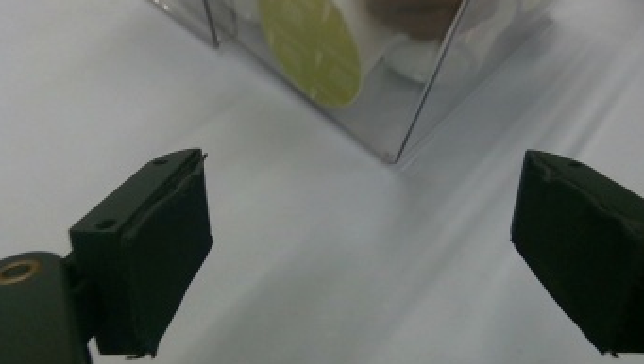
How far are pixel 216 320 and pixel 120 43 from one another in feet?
0.462

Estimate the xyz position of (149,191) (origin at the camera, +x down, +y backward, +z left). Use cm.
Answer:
(0.2, -8.1, 3.3)

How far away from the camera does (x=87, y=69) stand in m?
0.187

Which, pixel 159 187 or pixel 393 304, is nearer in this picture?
pixel 159 187

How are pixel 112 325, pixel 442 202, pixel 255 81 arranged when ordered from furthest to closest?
pixel 255 81 > pixel 442 202 > pixel 112 325

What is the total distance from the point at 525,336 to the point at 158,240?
4.54 inches

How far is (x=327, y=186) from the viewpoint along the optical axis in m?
0.157

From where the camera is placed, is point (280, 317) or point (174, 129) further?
point (174, 129)

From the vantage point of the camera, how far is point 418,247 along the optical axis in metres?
0.144

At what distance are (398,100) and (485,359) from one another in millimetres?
107

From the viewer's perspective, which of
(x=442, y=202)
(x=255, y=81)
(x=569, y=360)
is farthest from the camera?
(x=255, y=81)

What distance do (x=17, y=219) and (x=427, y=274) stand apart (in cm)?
14.5

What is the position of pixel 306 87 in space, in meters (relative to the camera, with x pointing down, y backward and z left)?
(-0.038, -0.165, 0.006)

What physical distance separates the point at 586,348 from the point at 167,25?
0.723 feet

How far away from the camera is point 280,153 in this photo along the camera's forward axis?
16.4 centimetres

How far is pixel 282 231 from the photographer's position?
147 millimetres

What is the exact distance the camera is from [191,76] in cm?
18.6

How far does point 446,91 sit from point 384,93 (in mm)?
29

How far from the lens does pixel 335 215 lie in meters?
0.150

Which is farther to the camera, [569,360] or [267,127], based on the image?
[267,127]

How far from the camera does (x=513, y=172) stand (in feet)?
0.529

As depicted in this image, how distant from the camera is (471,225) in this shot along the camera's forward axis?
14.9 cm

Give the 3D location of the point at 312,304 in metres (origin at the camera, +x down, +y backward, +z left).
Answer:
(0.040, -0.134, 0.003)
